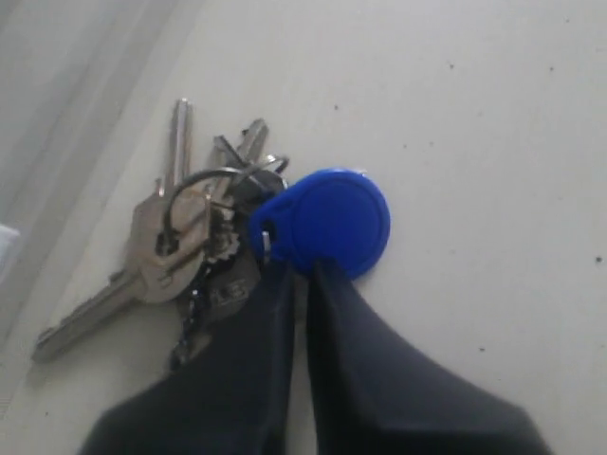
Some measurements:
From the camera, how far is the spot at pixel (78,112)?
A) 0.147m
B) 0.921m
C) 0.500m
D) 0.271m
A
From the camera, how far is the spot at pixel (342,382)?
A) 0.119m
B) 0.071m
B
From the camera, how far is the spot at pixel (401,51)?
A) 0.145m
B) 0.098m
A
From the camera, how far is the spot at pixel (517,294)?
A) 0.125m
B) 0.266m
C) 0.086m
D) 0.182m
A
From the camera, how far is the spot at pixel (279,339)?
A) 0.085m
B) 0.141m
A
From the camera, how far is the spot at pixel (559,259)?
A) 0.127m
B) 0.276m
A
